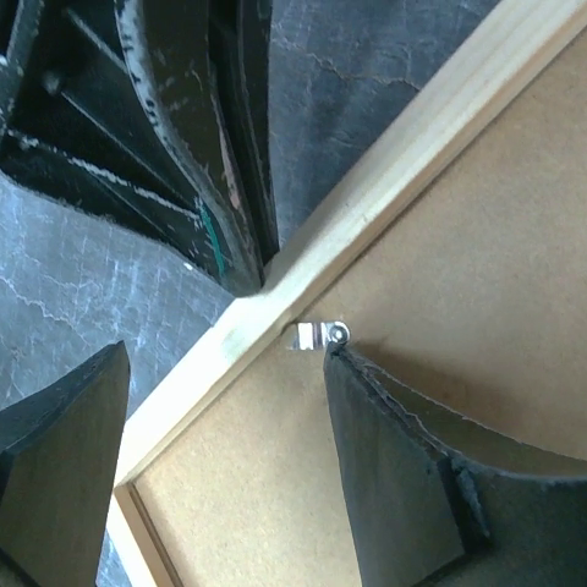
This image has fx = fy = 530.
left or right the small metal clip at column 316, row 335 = Right
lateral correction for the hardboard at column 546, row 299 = Right
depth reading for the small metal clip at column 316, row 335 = 6 inches
